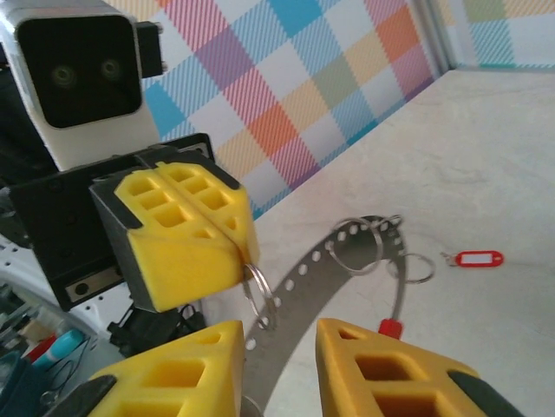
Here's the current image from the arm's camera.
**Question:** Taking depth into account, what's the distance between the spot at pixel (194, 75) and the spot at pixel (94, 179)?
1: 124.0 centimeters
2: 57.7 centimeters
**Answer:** 2: 57.7 centimeters

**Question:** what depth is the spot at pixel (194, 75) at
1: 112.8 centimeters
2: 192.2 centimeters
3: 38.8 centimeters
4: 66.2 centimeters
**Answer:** 4: 66.2 centimeters

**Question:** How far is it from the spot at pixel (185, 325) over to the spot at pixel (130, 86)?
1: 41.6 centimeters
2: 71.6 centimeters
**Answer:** 1: 41.6 centimeters

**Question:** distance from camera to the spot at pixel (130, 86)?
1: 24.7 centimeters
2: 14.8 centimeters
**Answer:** 2: 14.8 centimeters

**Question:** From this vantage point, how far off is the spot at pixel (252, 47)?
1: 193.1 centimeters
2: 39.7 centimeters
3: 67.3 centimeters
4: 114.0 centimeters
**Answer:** 3: 67.3 centimeters

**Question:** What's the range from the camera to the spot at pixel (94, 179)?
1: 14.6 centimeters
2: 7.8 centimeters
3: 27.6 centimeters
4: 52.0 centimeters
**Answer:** 1: 14.6 centimeters

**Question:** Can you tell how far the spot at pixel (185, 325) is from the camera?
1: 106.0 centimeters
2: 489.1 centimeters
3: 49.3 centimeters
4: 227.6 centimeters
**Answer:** 3: 49.3 centimeters

